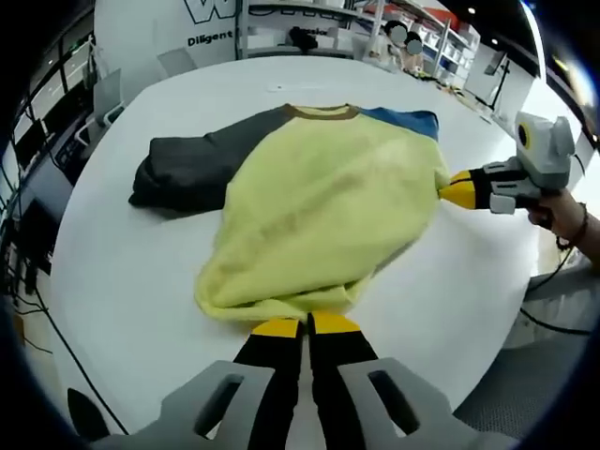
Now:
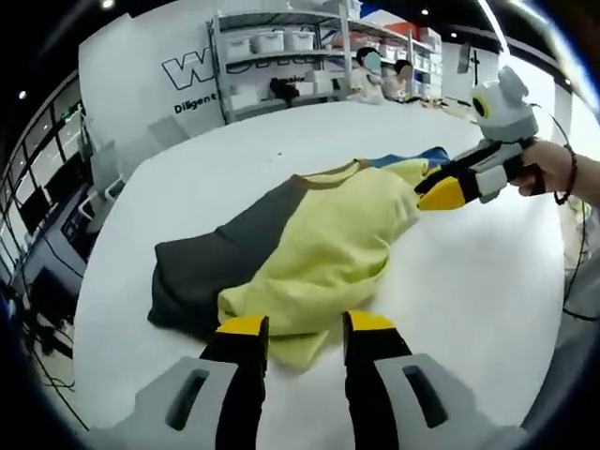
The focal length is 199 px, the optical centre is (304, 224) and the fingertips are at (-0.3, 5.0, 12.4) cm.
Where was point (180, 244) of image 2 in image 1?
[172, 141]
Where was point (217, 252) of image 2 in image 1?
[201, 150]
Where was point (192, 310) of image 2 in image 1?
[168, 189]
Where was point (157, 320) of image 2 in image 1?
[136, 202]
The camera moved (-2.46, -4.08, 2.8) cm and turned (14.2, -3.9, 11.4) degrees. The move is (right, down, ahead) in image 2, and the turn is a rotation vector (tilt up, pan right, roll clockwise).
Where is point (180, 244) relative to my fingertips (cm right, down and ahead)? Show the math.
Match in image 1: (172, 141)
Lens distortion: too large to triangulate
Estimated depth ≈ 18.5 cm
Right of the camera ≈ -13.4 cm
Down from the camera ≈ 2.1 cm
Offset = (right, down, depth) − fingertips = (-13.4, 2.1, 18.5) − (-0.3, 5.0, 12.4) = (-13.1, -2.9, 6.1) cm
Between the fingers? no
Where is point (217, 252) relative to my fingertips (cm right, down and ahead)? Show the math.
Match in image 1: (201, 150)
Lens distortion: too large to triangulate
Estimated depth ≈ 19.6 cm
Right of the camera ≈ -9.3 cm
Down from the camera ≈ 3.0 cm
Offset = (right, down, depth) − fingertips = (-9.3, 3.0, 19.6) − (-0.3, 5.0, 12.4) = (-9.0, -2.0, 7.2) cm
Between the fingers? no
